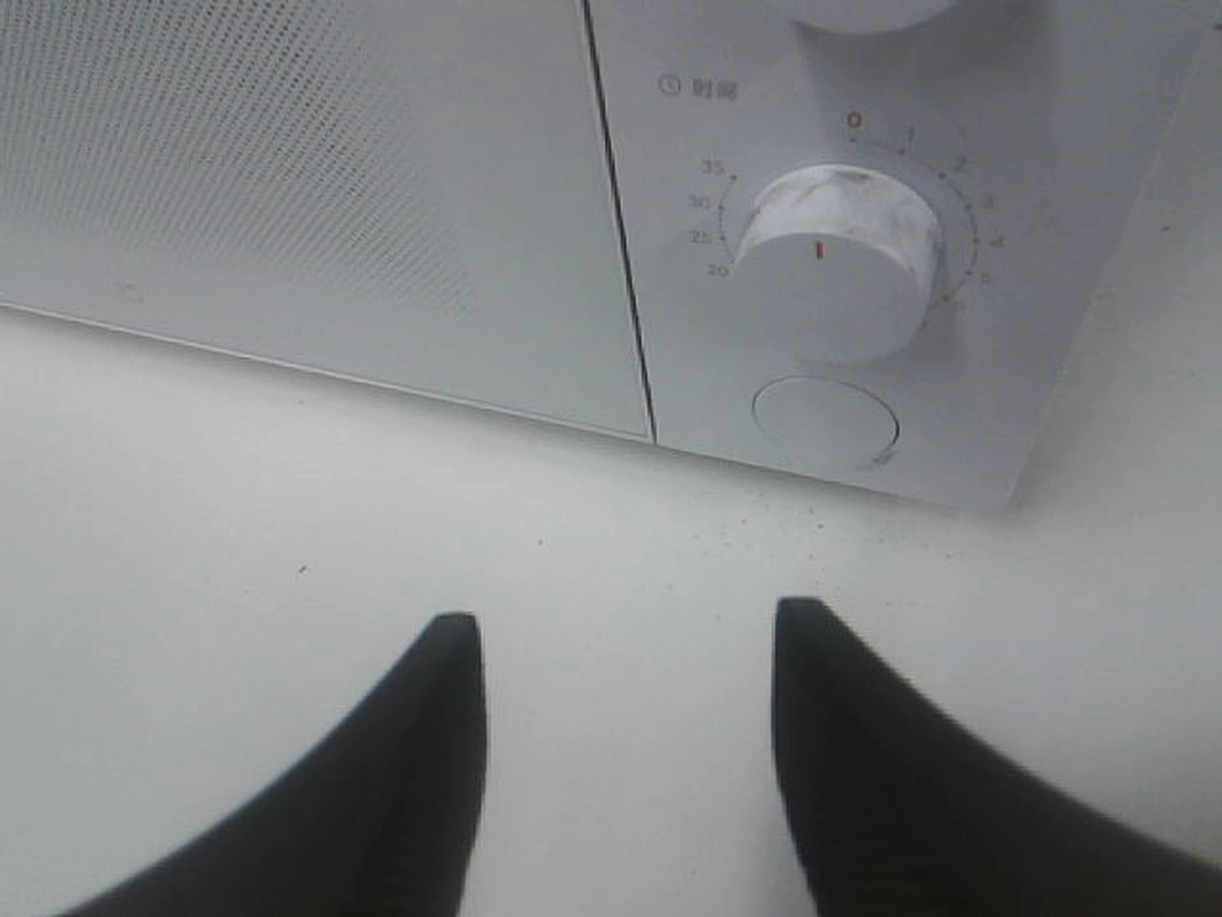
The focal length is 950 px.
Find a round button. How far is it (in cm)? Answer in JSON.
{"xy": [821, 423], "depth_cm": 23.1}
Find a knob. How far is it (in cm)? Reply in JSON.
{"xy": [841, 258], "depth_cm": 16.3}
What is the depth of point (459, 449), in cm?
29.3
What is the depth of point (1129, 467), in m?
0.268
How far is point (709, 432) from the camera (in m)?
0.250
